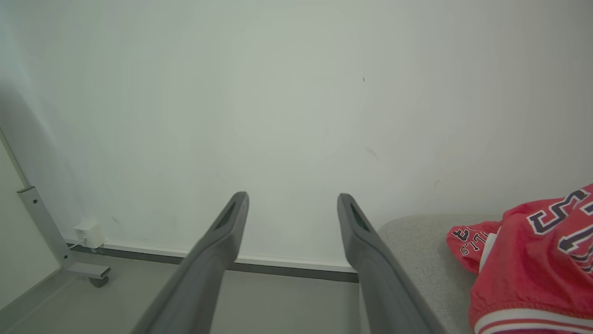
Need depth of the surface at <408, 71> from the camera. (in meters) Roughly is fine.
I'd estimate 0.46 m.
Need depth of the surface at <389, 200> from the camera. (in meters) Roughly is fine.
I'd estimate 0.59 m.
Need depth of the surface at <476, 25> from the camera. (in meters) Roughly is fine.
I'd estimate 0.40 m.
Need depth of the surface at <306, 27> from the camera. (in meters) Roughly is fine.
I'd estimate 0.47 m.
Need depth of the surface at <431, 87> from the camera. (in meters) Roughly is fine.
I'd estimate 0.47 m.
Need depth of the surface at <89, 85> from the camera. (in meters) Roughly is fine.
I'd estimate 0.63 m.
